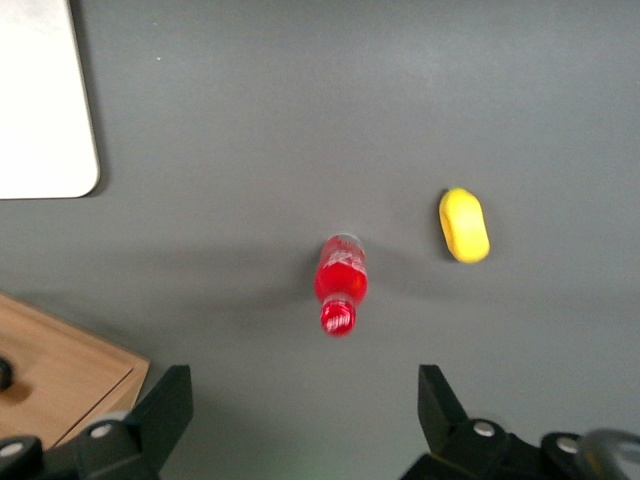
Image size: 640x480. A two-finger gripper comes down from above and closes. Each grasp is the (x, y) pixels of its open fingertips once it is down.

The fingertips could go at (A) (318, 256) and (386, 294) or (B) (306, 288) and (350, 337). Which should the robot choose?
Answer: B

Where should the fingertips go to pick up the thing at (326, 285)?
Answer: [[309, 293], [368, 295]]

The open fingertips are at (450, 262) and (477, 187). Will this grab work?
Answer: Yes

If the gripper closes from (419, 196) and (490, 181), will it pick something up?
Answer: No

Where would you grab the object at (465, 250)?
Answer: [[437, 229], [486, 218]]

